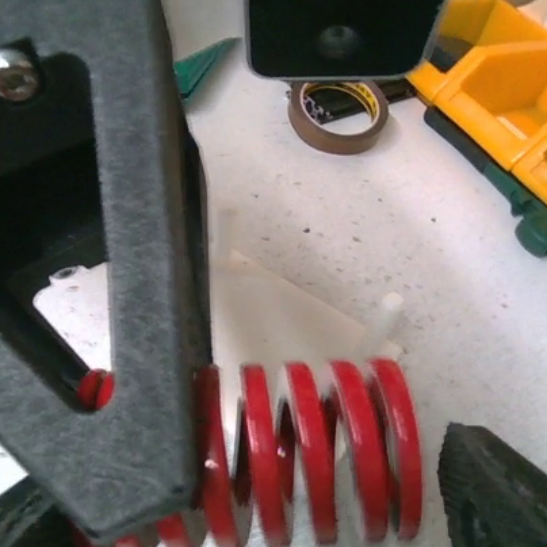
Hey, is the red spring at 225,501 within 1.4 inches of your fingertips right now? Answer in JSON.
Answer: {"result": true}
